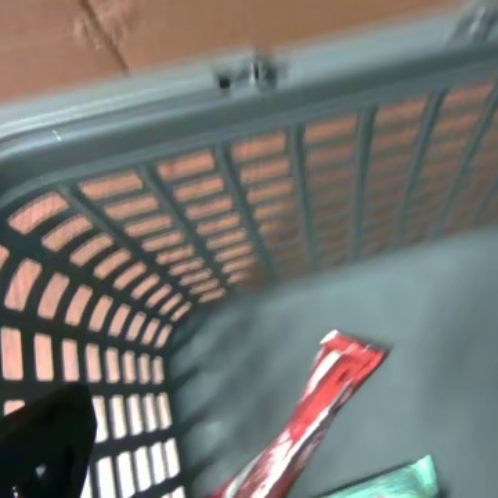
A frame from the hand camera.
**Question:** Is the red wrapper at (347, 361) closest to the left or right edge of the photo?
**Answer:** right

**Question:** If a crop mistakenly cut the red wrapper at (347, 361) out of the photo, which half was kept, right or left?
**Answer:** left

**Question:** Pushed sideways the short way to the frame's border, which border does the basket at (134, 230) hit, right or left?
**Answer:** left

